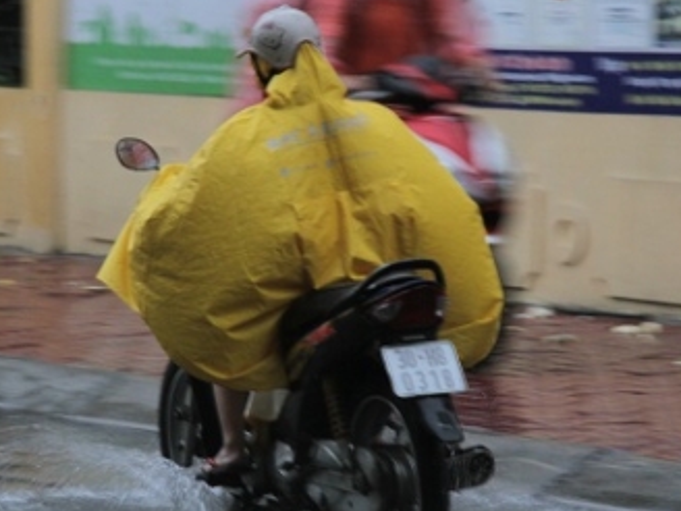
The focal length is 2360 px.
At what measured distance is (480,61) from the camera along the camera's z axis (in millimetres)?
8936

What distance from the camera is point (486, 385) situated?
9522mm

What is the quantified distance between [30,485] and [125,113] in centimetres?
631

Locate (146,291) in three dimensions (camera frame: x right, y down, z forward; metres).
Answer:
(-0.54, 0.10, 6.57)

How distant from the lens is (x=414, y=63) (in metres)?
8.76

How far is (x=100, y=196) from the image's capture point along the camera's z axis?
548 inches

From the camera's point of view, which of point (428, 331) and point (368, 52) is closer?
point (428, 331)

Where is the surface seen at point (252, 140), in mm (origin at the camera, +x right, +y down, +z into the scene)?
(-241, -315, 6437)

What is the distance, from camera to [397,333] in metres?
6.29

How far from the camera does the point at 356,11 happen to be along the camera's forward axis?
29.8 ft

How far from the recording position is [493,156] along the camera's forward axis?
29.0 feet

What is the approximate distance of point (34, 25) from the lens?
47.1ft

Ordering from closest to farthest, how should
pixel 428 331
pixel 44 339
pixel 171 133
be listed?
pixel 428 331, pixel 44 339, pixel 171 133

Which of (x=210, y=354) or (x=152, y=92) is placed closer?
(x=210, y=354)

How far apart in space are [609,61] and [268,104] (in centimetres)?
530

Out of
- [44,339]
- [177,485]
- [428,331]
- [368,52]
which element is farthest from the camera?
[44,339]

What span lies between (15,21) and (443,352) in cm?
900

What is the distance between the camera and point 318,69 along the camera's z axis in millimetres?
6578

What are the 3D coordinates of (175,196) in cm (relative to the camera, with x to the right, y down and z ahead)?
(-45, -16, 643)

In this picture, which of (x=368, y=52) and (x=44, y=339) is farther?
(x=44, y=339)

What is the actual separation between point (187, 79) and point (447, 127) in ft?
16.3

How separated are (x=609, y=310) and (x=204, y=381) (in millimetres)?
4832

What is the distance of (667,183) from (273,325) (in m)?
5.06
